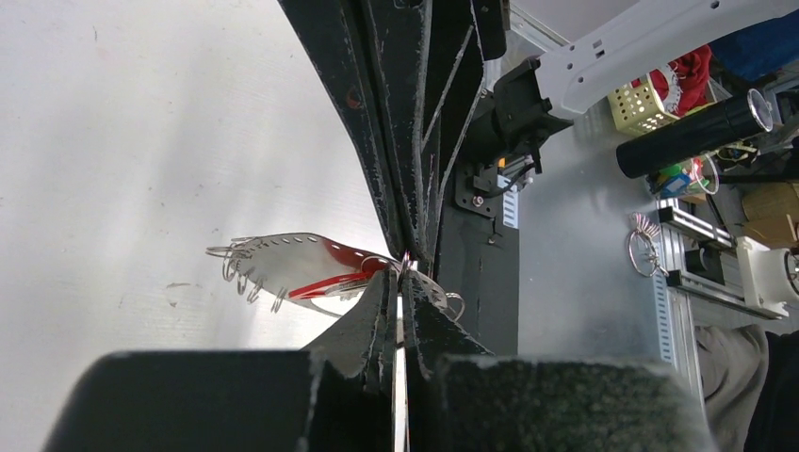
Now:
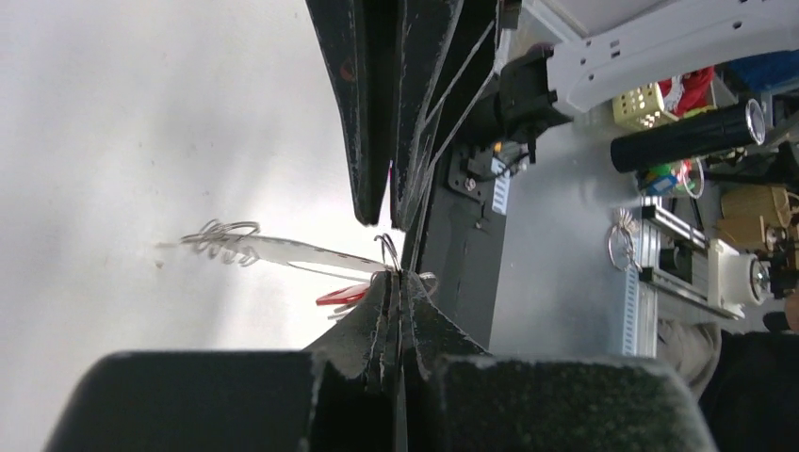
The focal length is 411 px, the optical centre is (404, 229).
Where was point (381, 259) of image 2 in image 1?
hidden
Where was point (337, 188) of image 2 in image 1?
[345, 215]
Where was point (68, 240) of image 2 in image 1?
[83, 285]
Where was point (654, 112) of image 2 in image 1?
[655, 115]
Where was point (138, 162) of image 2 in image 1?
[148, 205]
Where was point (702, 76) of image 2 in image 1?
[698, 76]
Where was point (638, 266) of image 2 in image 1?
[664, 270]
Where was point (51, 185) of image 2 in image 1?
[66, 233]
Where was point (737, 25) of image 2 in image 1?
[715, 5]
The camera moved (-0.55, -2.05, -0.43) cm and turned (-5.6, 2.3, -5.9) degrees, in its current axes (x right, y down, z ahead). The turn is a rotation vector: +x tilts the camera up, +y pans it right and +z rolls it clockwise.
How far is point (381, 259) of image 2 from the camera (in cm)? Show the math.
Match in image 1: hidden, so can't triangulate
Estimated depth ≈ 45.0 cm
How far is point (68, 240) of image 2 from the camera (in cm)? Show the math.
Match in image 1: (83, 285)
Lens distortion: small
With the camera's turn undone = (83, 285) rotated by (5.6, -2.3, 5.9) degrees = (55, 211)
Shift in y = 211 - 240 = -29 px
Pixels from centre = 211 - 229 = -18 px
Depth = (focal length * move down - pixels from centre * move ahead) / shift = (411 * (-2.05) - (-18) * (-0.43)) / (-29) = (-842.55 - 7.74) / (-29) = -850.29 / (-29) = 29.3 cm
